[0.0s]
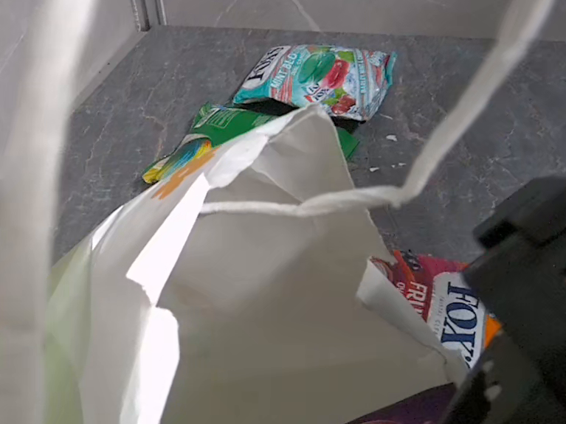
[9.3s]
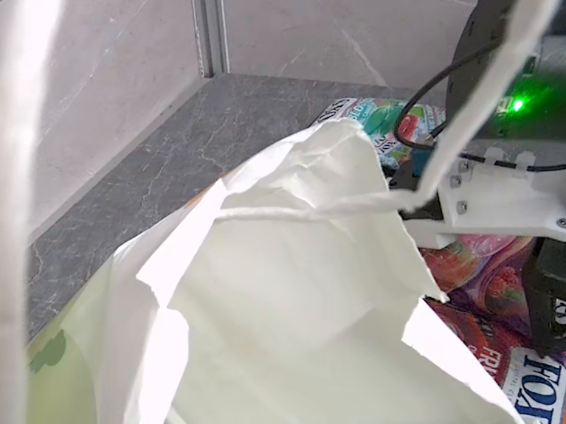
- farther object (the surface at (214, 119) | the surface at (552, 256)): the surface at (214, 119)
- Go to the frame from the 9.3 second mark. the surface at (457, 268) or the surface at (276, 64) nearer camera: the surface at (457, 268)
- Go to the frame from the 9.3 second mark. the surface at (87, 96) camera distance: 620mm
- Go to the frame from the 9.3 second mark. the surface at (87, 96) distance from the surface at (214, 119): 180mm
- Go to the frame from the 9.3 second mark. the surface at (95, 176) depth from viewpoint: 630mm
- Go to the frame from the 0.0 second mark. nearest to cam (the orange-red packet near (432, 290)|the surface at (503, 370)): the surface at (503, 370)
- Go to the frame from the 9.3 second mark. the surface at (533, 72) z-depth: 254mm
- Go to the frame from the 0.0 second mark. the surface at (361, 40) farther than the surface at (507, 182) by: 181mm
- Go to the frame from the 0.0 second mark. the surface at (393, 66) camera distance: 621mm
